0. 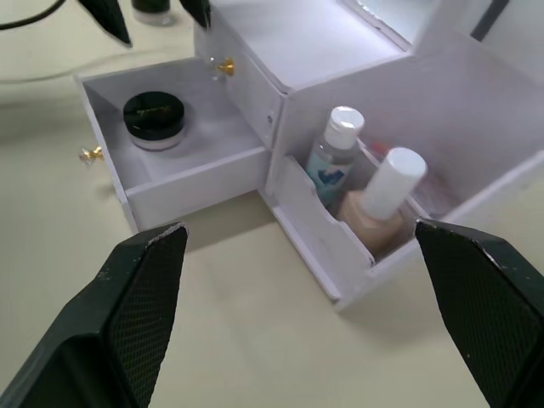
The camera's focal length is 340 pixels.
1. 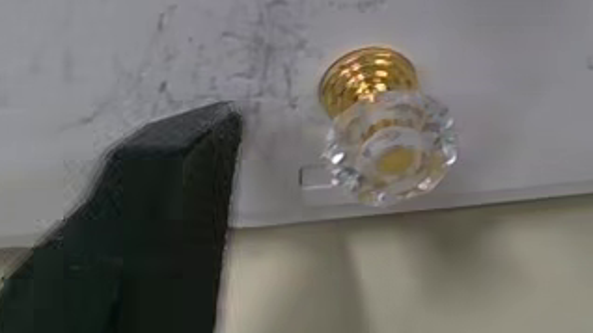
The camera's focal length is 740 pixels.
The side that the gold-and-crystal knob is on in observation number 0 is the left.
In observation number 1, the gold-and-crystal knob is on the right.
